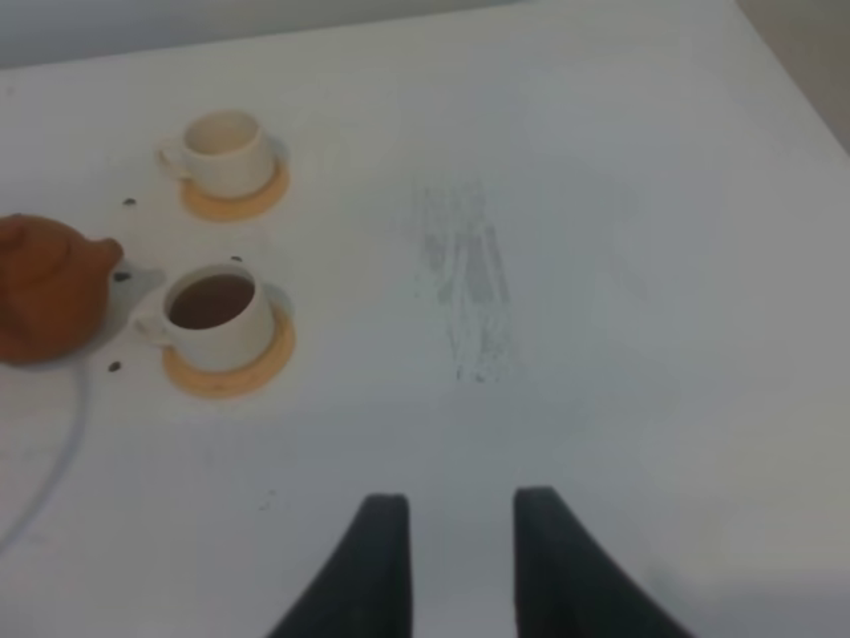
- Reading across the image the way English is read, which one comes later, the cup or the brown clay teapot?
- The cup
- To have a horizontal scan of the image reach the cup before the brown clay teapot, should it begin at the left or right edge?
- Right
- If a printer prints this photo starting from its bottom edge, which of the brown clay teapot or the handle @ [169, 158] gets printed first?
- The brown clay teapot
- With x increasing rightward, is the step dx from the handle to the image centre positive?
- Yes
